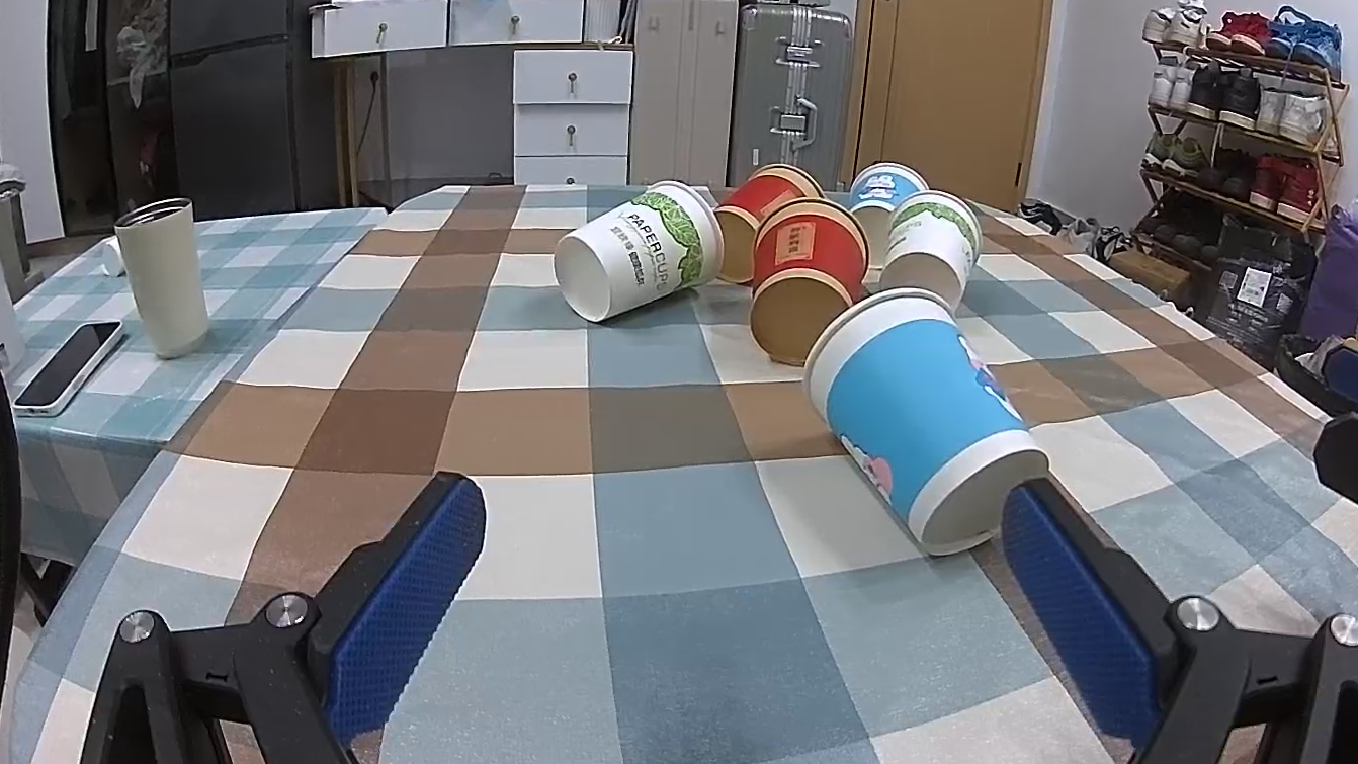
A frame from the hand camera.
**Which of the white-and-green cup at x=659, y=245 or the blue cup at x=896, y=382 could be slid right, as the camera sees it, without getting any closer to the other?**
the blue cup

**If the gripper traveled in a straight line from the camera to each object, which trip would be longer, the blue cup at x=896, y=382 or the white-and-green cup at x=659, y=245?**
the white-and-green cup

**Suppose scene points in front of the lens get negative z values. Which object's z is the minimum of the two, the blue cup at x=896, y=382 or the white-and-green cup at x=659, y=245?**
the white-and-green cup

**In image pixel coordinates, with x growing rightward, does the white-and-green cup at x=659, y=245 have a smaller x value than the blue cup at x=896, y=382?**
yes

